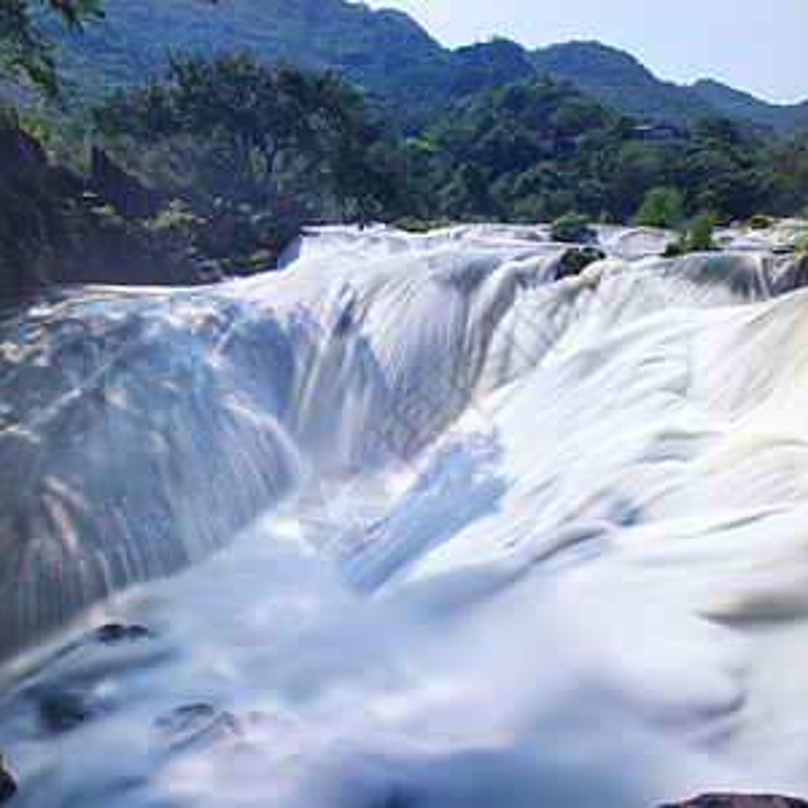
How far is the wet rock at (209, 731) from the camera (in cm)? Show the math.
Edge pixels: (178, 749), (238, 719)
True span ≈ 32.6 cm
Span in pixels = √((238 − 178)² + (749 − 719)²) = 67 px
Focal length ≈ 540 px
Depth = focal length × true span ÷ span in pixels = 540 × 32.6 ÷ 67 = 262.7 cm
